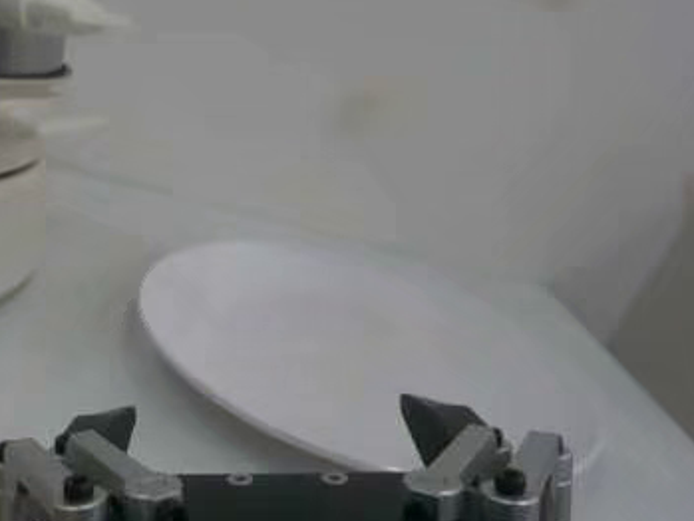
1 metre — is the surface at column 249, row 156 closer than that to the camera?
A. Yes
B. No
A
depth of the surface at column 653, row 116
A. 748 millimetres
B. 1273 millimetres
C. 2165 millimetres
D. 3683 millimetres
A
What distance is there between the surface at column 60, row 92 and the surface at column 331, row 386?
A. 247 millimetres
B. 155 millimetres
A
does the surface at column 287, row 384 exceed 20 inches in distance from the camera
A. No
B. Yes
A
